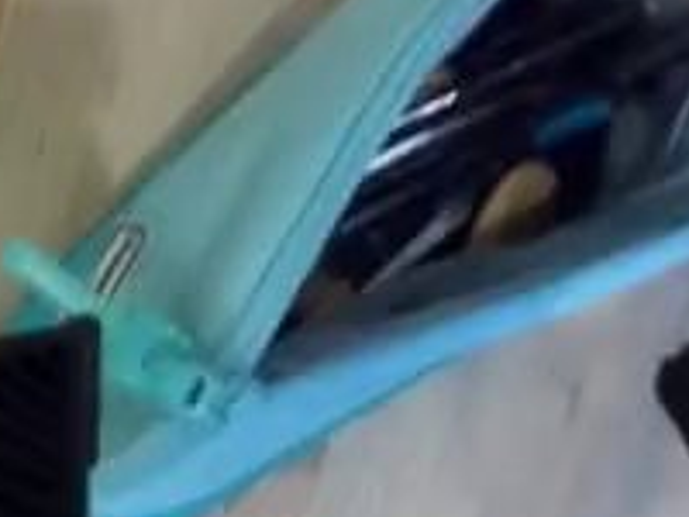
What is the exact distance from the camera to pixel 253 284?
28.8 centimetres

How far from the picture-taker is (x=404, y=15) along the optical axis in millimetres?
306

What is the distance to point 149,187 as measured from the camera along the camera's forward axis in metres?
0.349

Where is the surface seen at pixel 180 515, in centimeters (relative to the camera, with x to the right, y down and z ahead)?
(-4.7, 7.4, 36.1)

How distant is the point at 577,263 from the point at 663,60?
0.086 meters

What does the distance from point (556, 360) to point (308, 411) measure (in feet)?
0.434

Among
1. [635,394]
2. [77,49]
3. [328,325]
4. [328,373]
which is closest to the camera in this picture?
[328,373]

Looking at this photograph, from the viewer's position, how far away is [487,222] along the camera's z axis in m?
0.374

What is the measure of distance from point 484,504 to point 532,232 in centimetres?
9.1

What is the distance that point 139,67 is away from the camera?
373 mm

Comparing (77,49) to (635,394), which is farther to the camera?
(635,394)

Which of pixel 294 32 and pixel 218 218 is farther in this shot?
pixel 294 32

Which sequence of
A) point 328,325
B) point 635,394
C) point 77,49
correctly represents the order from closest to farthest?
point 328,325
point 77,49
point 635,394

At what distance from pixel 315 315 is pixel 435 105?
7.2 cm

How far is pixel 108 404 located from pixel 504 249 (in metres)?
0.114

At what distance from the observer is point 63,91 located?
36.5cm

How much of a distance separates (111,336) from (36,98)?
0.104 meters

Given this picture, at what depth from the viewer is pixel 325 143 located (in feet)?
0.967

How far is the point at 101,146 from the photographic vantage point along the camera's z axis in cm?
36.9

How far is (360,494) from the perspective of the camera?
1.305ft

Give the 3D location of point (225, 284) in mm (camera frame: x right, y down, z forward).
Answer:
(-27, 6, 291)

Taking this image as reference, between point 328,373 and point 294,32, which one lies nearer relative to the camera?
point 328,373

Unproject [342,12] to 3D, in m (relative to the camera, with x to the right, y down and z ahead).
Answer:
(-0.001, -0.064, 0.331)
